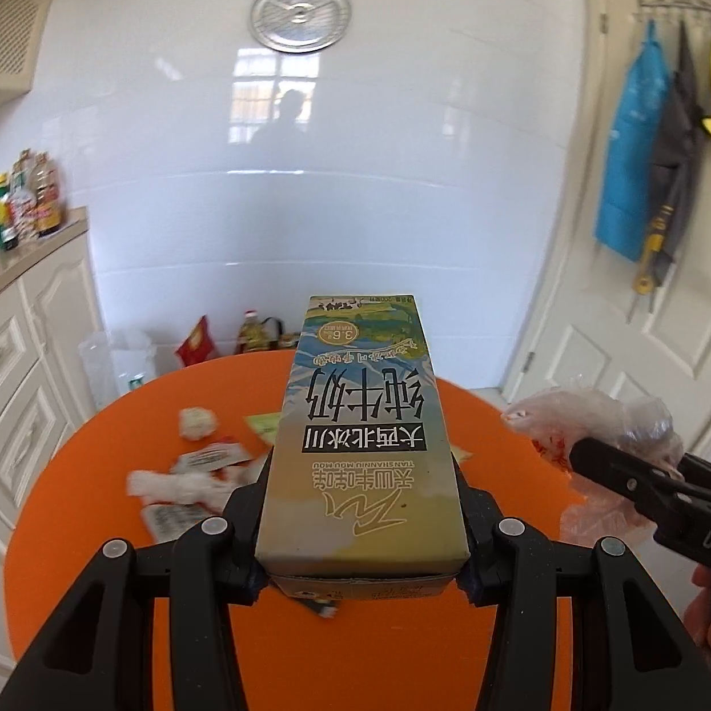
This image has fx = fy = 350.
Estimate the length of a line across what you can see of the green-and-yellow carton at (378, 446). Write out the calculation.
True span ≈ 4.6 cm
Edge pixels: (274, 448), (448, 446)
Apparent span = √((448 - 274)² + (448 - 446)²) = 174 px
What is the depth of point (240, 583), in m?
0.059
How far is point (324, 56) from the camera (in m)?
0.686
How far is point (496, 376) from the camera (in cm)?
136.7
